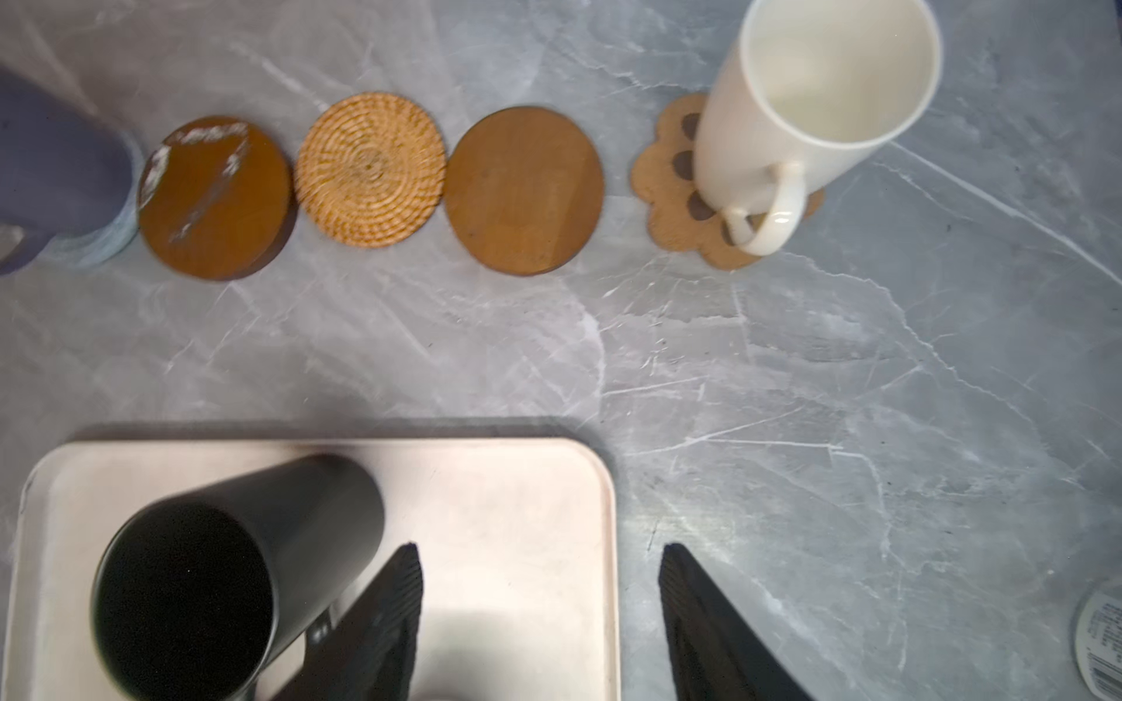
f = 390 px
Looking at the glossy brown coaster at (x=523, y=191), how wide is it? (Unit: metres) Tell me briefly.
Looks like 0.107 metres.
Farther one, the glossy brown coaster at (x=523, y=191) or the cream mug? Tell me briefly.
It's the glossy brown coaster.
What's the distance to the black cup from the camera position? (Unit: metres) Tell me briefly.
It's about 0.219 metres away.
